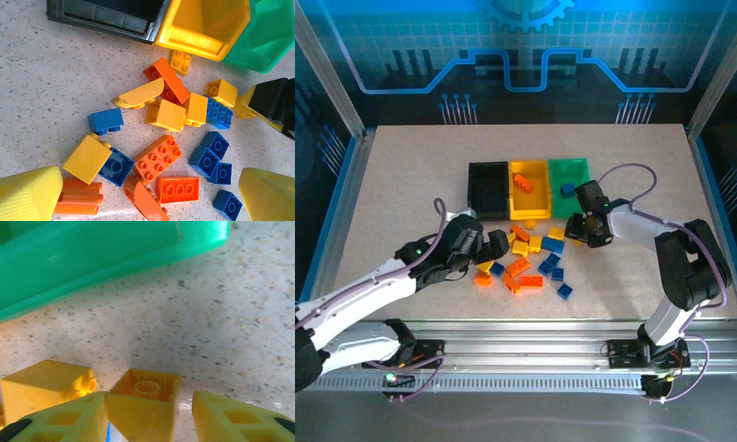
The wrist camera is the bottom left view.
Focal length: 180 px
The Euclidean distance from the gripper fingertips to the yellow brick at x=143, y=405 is 16 mm.
